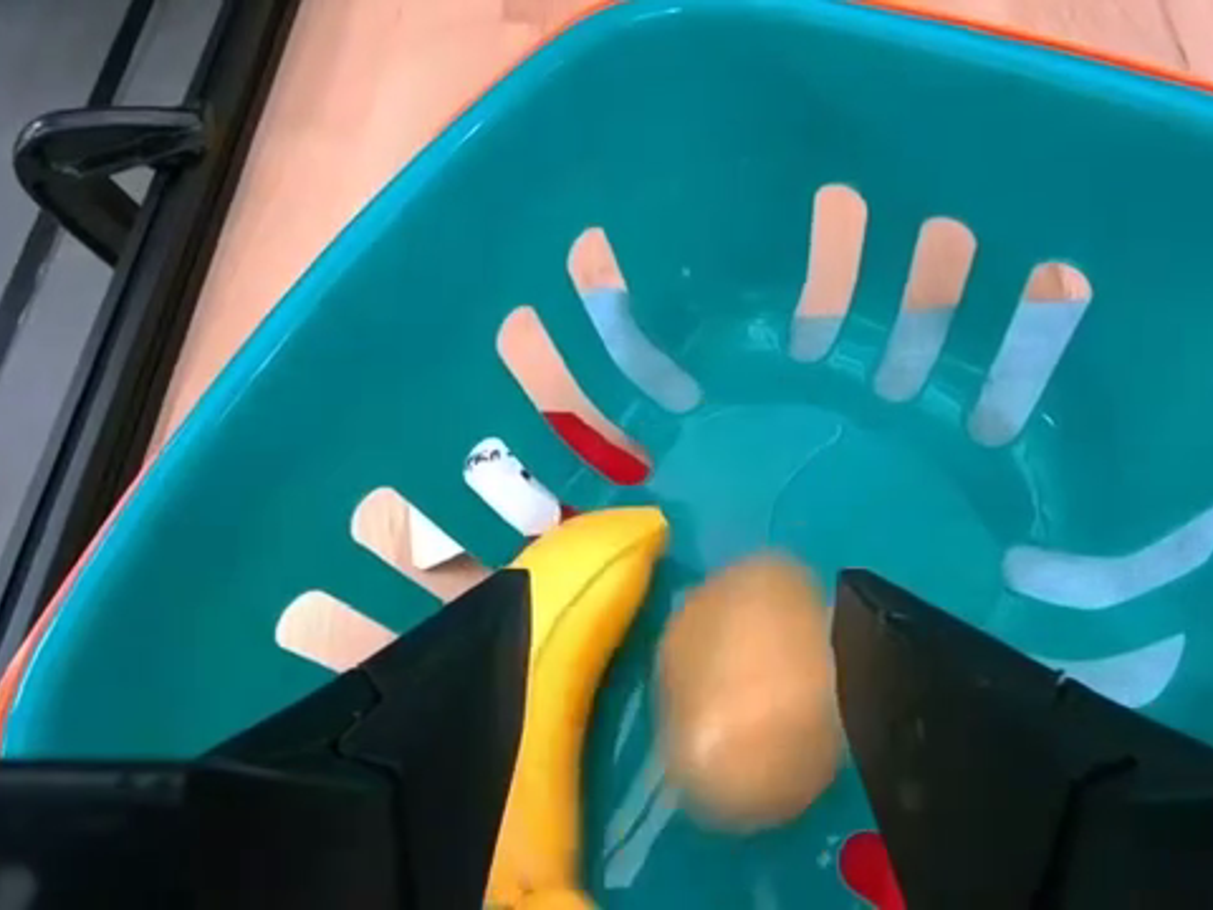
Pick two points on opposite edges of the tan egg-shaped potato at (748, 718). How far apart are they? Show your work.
True size ≈ 5.9 cm
Endpoints: (733, 567), (759, 826)
Size in the image = sqrt((759 - 733)^2 + (826 - 567)^2) = 260 px
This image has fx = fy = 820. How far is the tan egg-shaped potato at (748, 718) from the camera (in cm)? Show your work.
Distance from the camera = focal length * true size / size in the image = 820 * 5.9 / 260 = 18.6 cm
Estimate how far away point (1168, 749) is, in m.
0.061
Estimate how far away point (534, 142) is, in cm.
16.2
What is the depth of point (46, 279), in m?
1.589
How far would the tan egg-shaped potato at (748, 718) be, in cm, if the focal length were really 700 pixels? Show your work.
Distance from the camera = focal length * true size / size in the image = 700 * 5.9 / 260 = 15.9 cm
